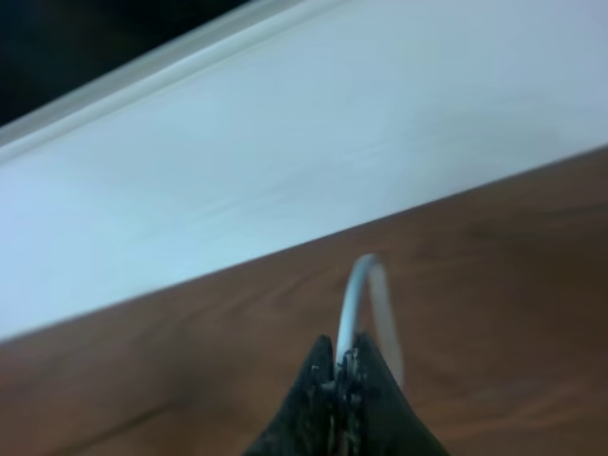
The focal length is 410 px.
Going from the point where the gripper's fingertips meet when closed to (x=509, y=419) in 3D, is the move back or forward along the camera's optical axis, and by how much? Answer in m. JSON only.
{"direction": "forward", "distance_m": 0.357}

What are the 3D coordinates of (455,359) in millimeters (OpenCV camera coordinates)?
(194, 168, 515)

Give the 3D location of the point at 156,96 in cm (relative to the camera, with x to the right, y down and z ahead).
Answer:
(-17.2, -15.3, 49.0)

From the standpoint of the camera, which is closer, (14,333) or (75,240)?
(75,240)

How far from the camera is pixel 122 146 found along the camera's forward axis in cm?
53.8

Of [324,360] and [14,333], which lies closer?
[324,360]

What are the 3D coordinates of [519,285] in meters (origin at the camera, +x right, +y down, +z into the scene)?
(0.290, 0.078, 0.533)

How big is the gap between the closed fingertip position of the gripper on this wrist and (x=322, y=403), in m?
0.024

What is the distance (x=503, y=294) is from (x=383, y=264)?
0.598ft

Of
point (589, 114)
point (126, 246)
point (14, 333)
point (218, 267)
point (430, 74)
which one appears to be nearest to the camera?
point (430, 74)

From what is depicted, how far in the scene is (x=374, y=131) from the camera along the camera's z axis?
0.543 metres

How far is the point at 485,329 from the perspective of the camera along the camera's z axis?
520 mm

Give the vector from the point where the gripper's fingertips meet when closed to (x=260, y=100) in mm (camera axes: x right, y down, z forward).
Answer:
(-58, -188, 405)

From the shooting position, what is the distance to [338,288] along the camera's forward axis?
0.652 m

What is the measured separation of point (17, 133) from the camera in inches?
21.38

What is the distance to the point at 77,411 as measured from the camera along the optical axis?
28.72 inches

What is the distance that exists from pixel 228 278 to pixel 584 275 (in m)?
0.564

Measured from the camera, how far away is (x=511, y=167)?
0.612 m

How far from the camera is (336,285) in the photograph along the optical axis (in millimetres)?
658

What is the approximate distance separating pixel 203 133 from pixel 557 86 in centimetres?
46.3

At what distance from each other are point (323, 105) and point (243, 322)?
1.242ft

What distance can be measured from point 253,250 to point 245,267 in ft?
0.211

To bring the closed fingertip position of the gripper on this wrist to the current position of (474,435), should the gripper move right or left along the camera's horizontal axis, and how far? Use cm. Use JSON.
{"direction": "right", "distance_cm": 19.0}

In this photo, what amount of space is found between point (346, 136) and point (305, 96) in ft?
0.265

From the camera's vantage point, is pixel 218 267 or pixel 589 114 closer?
pixel 589 114

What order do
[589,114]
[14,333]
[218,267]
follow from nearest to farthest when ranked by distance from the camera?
[589,114]
[218,267]
[14,333]

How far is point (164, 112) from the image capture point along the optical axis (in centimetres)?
50.6
